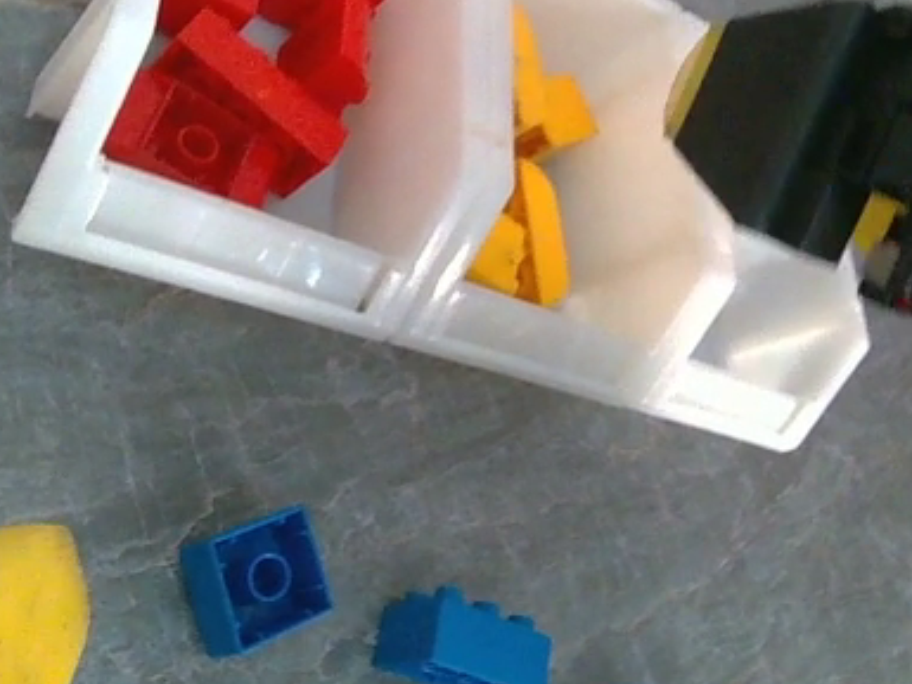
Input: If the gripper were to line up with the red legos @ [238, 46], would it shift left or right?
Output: Left.
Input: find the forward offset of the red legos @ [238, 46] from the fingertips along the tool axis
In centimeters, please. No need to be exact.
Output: About 23cm.
